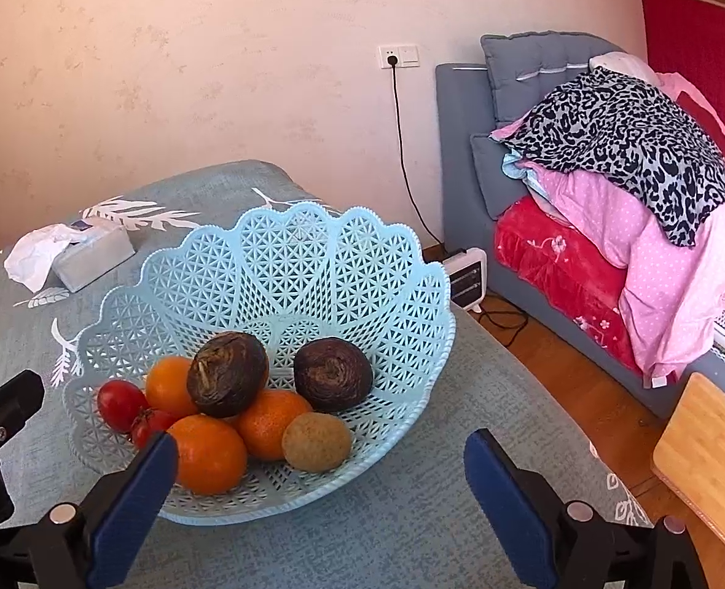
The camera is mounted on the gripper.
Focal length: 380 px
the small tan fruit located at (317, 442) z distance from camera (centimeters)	13
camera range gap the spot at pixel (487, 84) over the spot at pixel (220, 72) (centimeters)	34
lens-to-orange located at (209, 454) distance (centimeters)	13
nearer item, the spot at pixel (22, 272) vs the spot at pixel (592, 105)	spot at pixel (22, 272)
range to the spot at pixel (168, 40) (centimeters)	81
